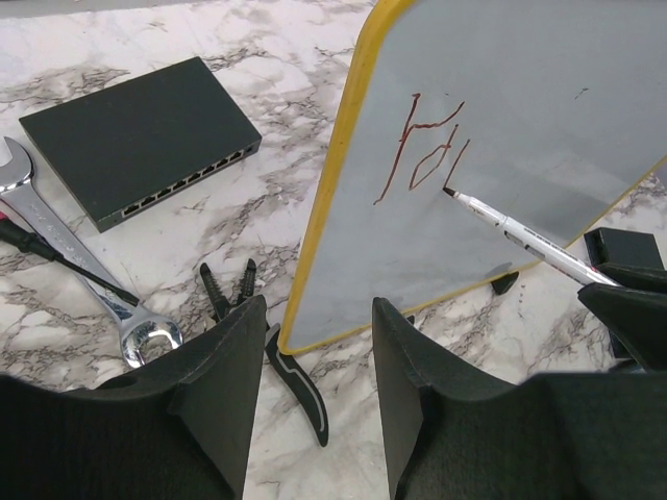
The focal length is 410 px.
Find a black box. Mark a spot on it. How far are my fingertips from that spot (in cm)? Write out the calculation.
Where the fingertips would meet: pixel (318, 306), depth ~ 14.9 cm
Black box: pixel (126, 145), depth ~ 32.9 cm
Forward = object depth - fingertip depth = 32.9 - 14.9 = 18.0 cm
Right of the fingertips ~ -16.4 cm
Down from the fingertips ~ -10.8 cm
Total distance = sqrt(forward**2 + right**2 + down**2) = sqrt(18.0**2 + (-16.4)**2 + (-10.8)**2) = 26.6 cm
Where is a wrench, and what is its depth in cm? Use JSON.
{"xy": [138, 323], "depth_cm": 30.5}
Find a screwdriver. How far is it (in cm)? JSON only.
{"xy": [28, 242], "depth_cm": 28.8}
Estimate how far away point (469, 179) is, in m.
0.223
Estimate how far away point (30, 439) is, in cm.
4.1
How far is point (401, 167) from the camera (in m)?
0.184
